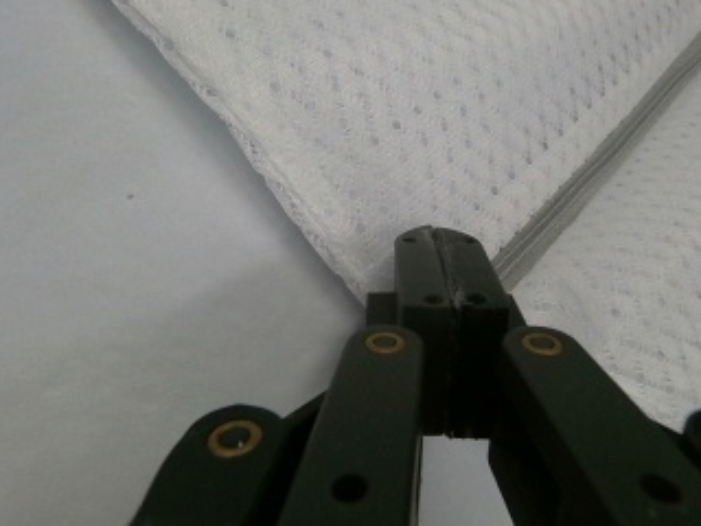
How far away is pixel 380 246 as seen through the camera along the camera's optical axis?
10.2cm

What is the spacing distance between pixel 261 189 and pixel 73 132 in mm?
38

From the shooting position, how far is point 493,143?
121mm

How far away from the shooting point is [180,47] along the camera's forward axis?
0.346ft

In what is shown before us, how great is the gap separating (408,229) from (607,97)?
3.91 inches

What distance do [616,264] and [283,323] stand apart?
9.6 cm

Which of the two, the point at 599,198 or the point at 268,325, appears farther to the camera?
the point at 599,198

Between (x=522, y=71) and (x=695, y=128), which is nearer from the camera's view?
(x=522, y=71)

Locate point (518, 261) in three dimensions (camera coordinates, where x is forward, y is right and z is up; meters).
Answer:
(0.117, 0.042, 0.000)

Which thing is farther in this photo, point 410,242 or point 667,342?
point 667,342

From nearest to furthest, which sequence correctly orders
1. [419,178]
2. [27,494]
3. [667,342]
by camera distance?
[27,494], [419,178], [667,342]

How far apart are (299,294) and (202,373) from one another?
1.00 inches

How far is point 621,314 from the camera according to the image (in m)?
0.12

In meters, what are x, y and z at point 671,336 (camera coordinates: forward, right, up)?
(0.133, 0.095, -0.022)

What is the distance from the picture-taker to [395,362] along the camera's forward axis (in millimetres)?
65

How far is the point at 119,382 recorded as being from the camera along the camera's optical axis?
9.3cm

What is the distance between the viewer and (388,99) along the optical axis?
110 millimetres

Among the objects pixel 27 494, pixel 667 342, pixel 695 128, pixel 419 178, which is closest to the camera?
pixel 27 494

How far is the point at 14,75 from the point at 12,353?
0.177 feet

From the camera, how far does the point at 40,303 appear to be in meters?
0.09

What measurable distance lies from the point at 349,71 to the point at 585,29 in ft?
0.30

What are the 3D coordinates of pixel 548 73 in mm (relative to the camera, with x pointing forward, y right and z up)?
(137, 59, 57)

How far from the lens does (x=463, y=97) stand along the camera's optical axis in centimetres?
11.8
